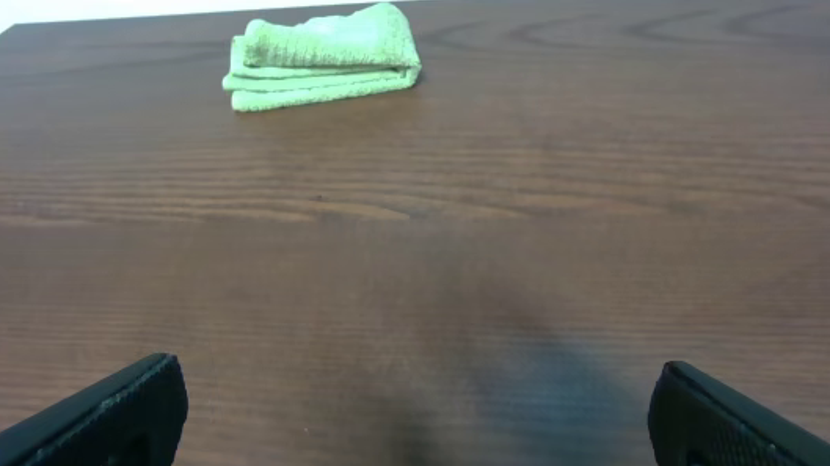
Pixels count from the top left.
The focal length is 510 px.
Quick one: depth of the duller green cloth at pixel column 334, row 57? (Unit: cm) Number only. 43.0
how far left-right is the duller green cloth at pixel column 334, row 57 relative to the hand
(Unit: cm) Number only. Positive means right. -6.6
